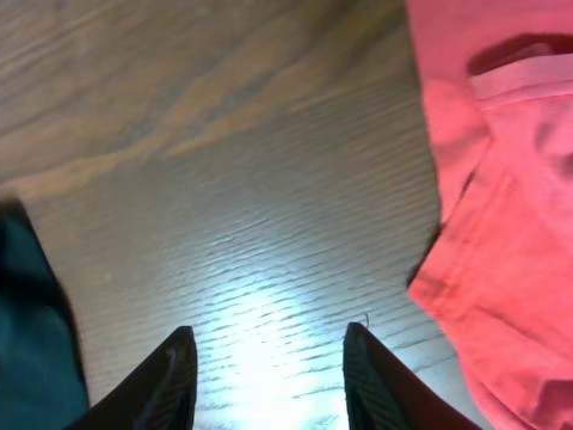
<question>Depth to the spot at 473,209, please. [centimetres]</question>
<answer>~19.8 cm</answer>
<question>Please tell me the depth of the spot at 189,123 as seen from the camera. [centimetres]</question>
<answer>~21.2 cm</answer>
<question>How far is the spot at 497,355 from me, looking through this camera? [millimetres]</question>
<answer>~210 mm</answer>
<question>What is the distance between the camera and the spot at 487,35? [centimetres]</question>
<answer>~18.4 cm</answer>
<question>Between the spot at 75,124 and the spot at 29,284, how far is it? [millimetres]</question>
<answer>~113 mm</answer>
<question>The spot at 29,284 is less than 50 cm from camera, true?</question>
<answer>yes</answer>
